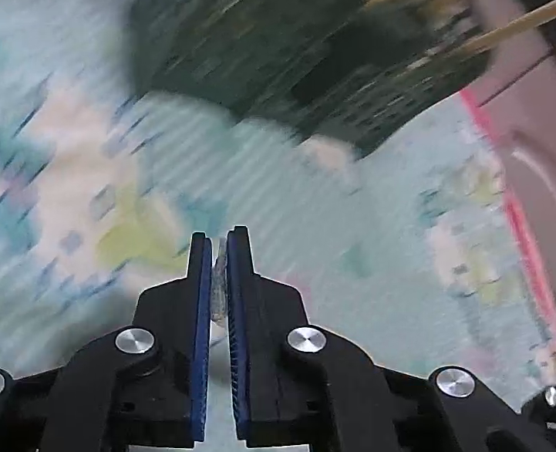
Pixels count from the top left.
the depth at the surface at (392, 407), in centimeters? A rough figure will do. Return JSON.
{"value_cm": 7}
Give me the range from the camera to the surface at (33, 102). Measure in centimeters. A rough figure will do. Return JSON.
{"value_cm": 17}
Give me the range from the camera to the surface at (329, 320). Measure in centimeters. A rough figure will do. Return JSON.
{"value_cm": 23}
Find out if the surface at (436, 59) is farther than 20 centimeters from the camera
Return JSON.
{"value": true}
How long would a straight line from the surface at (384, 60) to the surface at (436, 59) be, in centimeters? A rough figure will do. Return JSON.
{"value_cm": 3}
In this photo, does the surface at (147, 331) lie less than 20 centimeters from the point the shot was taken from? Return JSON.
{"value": true}
